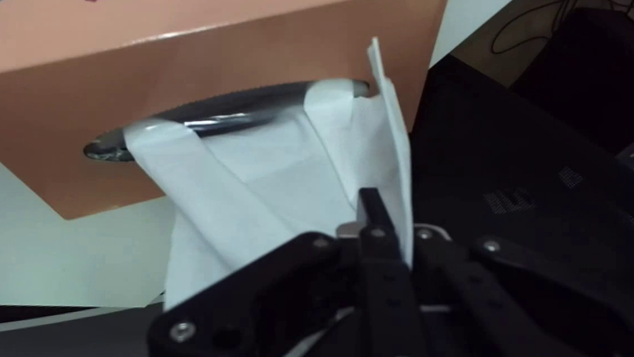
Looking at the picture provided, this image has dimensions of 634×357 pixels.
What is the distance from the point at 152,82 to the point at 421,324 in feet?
0.534

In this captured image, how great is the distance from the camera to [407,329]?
0.079 metres

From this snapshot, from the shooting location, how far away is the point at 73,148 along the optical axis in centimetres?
20.6

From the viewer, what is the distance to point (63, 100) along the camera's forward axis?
18.3 centimetres

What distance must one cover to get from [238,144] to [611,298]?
0.551 feet

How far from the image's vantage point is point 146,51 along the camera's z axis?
0.176 m

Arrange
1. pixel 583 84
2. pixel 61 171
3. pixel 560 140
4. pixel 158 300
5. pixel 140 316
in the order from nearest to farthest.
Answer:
pixel 61 171
pixel 560 140
pixel 158 300
pixel 140 316
pixel 583 84

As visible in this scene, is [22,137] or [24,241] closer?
[22,137]

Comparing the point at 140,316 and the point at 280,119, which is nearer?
the point at 280,119

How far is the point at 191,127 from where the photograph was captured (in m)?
0.212

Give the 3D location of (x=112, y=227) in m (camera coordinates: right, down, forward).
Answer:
(-0.242, 0.058, 0.480)

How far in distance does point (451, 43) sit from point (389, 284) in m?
0.369

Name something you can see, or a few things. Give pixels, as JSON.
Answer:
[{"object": "white tissue", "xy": [269, 191]}]

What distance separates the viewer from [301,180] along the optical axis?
0.666 ft

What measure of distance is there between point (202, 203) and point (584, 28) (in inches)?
70.43

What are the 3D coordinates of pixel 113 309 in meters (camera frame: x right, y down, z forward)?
(-0.566, 0.365, 1.134)

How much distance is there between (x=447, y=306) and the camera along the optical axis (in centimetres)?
10.2

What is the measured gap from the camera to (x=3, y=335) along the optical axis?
1000mm
